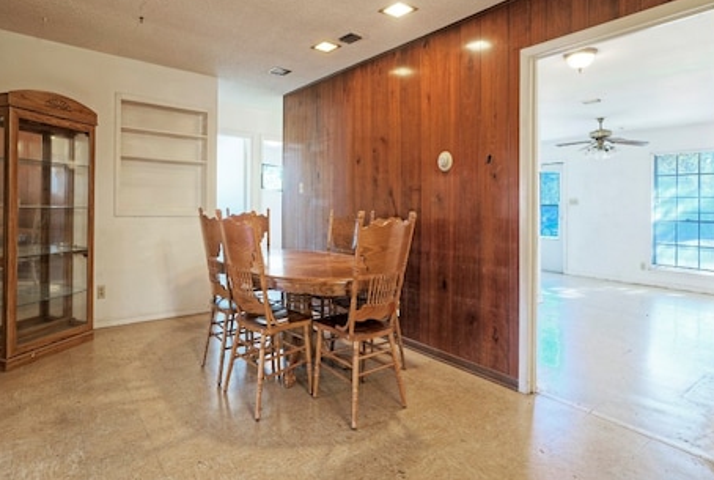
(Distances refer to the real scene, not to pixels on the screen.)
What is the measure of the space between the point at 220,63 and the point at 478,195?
2589 mm

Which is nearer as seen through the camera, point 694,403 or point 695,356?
point 694,403

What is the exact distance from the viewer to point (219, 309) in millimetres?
2959

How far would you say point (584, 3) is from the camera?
8.14 ft

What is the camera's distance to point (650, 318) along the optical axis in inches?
191

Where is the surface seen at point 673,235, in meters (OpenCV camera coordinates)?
(4.71, -0.07, 7.06)

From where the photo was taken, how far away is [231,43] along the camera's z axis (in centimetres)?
344

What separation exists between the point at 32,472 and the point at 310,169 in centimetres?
341

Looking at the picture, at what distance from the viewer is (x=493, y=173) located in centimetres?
291

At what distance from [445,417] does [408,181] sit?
180 centimetres

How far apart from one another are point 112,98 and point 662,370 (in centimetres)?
476

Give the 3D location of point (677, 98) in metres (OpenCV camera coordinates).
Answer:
(3.55, -1.58, 5.27)

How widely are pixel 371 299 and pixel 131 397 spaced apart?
4.86 feet

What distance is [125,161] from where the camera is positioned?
13.2 ft

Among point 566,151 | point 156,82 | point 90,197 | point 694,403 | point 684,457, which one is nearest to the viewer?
point 684,457

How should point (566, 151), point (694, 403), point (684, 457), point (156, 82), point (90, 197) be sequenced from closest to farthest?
point (684, 457)
point (694, 403)
point (90, 197)
point (156, 82)
point (566, 151)

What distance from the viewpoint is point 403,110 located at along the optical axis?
3.52 m

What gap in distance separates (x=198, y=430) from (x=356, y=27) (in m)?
2.79

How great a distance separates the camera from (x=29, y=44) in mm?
3241

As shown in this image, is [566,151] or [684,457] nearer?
[684,457]

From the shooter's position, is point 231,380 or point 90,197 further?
point 90,197

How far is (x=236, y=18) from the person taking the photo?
2.99 m

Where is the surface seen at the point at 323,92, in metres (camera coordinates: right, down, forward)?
(-0.35, -1.46, 4.37)
